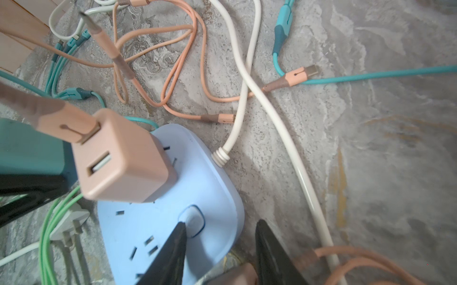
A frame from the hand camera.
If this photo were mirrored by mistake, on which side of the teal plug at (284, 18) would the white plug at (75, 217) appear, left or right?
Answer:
right
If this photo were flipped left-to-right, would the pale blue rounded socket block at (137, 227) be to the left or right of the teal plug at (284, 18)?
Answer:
right
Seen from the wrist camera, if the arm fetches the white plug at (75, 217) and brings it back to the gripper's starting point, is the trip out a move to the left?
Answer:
yes
